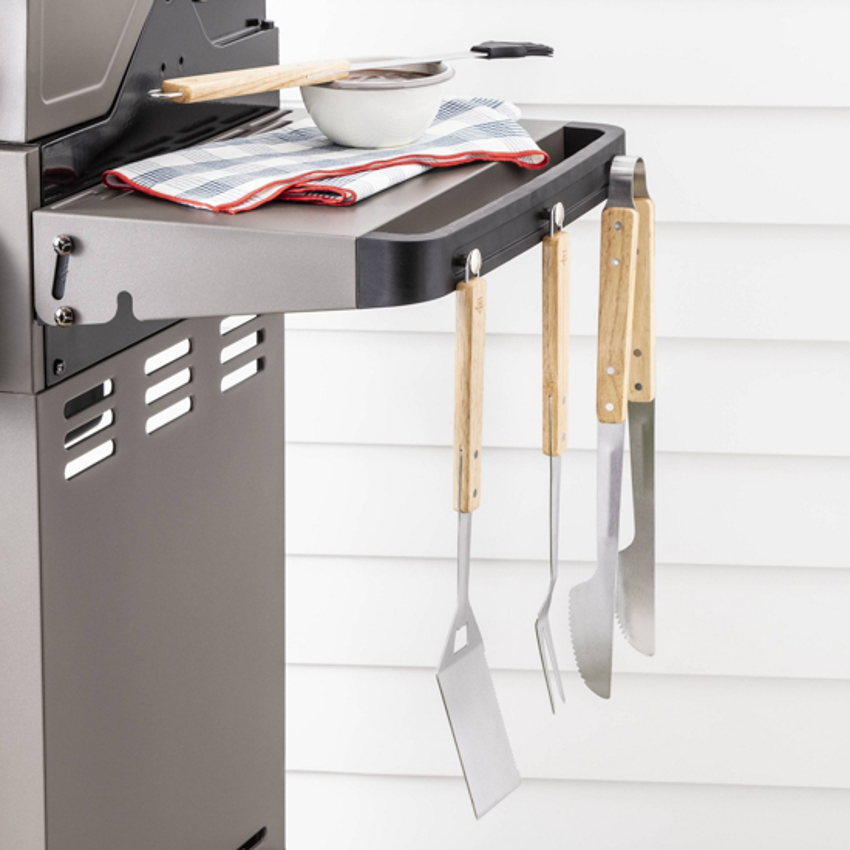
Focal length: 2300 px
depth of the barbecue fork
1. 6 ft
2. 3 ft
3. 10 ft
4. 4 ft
1
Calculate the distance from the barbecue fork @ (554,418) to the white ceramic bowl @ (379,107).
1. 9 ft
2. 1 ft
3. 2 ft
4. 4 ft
2
